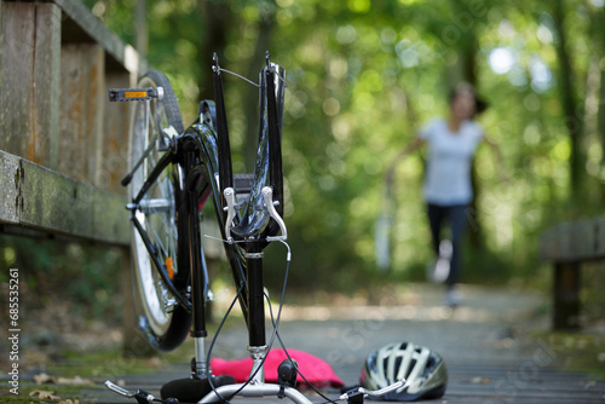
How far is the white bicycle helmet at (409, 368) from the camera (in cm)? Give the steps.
Edges: (359, 375), (448, 376)
Real span ≈ 35.8 cm
Span in the image = √((448 - 359)² + (376 - 375)²) = 89 px
Focal length ≈ 840 px
Depth = focal length · real span / span in the image = 840 · 35.8 / 89 = 337.9 cm
